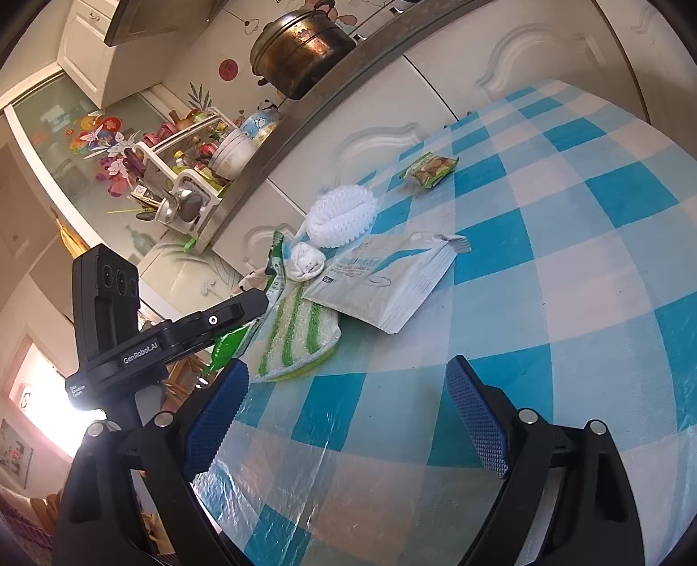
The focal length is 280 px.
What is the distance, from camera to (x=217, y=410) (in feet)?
0.260

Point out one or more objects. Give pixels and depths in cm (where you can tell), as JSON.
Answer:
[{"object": "dish rack", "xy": [182, 183], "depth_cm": 67.7}, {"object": "white sachet", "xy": [389, 281], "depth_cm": 16.9}, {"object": "sponge", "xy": [299, 335], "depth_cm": 21.8}, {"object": "snack wrapper", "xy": [431, 169], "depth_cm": 27.2}, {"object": "foam net", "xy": [344, 214]}, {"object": "table", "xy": [572, 259], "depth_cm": 11.2}]

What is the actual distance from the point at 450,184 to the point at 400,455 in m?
0.251

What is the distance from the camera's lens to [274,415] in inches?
8.27

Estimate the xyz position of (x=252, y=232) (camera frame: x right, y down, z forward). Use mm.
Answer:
(-275, -146, 749)

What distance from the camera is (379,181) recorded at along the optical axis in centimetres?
44.4

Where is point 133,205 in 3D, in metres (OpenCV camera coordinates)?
(-0.783, -0.286, 0.751)

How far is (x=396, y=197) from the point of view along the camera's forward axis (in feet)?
1.116

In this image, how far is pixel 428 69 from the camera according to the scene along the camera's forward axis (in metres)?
0.347

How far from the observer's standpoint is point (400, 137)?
1.508 feet

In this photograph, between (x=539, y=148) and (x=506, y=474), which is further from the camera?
(x=539, y=148)

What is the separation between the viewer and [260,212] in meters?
0.688

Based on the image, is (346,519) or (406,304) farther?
(406,304)

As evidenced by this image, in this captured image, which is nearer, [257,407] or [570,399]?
[570,399]

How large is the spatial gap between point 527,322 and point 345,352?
0.432ft

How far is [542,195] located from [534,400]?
0.145m

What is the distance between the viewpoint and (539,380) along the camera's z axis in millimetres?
92

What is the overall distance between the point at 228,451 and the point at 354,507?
0.574 ft
